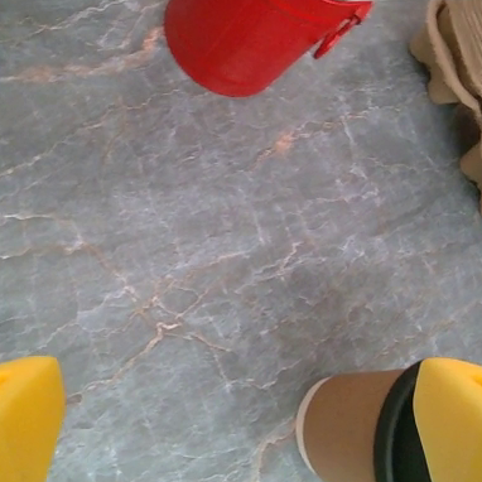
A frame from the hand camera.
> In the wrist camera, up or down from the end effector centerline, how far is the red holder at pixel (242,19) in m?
0.041 metres up.
